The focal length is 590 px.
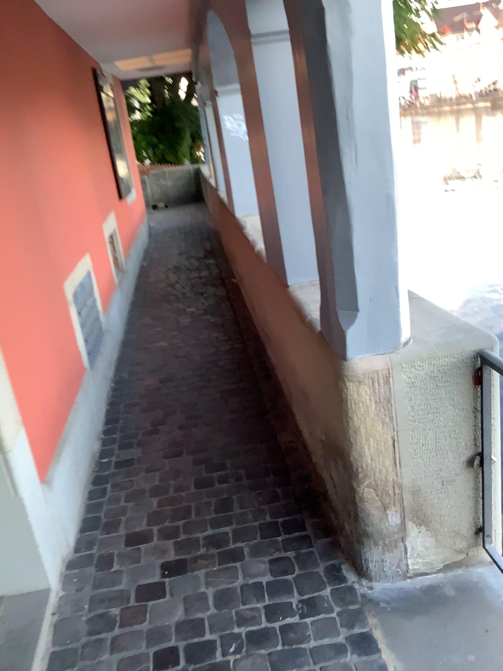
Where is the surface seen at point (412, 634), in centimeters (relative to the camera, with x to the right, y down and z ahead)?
(45, 84, 166)

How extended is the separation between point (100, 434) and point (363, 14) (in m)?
2.22

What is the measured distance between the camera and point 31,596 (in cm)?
190

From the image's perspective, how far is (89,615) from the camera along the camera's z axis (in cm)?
185

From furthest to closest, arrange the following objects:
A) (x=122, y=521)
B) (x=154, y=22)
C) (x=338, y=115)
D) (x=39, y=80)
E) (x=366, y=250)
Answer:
(x=154, y=22) > (x=39, y=80) > (x=122, y=521) > (x=366, y=250) > (x=338, y=115)

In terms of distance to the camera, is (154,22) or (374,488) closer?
(374,488)

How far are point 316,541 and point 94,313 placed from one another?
235cm

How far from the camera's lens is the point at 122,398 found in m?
3.27

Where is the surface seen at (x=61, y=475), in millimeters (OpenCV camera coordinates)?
(-752, 554, 2326)

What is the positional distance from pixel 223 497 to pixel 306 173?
53.8 inches

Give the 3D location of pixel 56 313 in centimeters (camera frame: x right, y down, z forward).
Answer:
(-89, -10, 267)

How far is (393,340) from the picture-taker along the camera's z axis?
1.61 m

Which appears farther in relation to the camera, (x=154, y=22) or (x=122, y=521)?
(x=154, y=22)

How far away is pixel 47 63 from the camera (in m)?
3.46

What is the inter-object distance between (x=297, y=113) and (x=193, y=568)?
1475 millimetres

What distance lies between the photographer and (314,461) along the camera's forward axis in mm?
2026

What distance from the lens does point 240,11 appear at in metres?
2.10

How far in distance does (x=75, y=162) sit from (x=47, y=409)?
7.44ft

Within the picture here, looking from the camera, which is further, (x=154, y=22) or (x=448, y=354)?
(x=154, y=22)

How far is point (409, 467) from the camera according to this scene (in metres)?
1.73

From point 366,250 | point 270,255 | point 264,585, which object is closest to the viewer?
point 366,250

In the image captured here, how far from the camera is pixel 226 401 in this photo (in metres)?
3.12

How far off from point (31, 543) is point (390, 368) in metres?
1.26
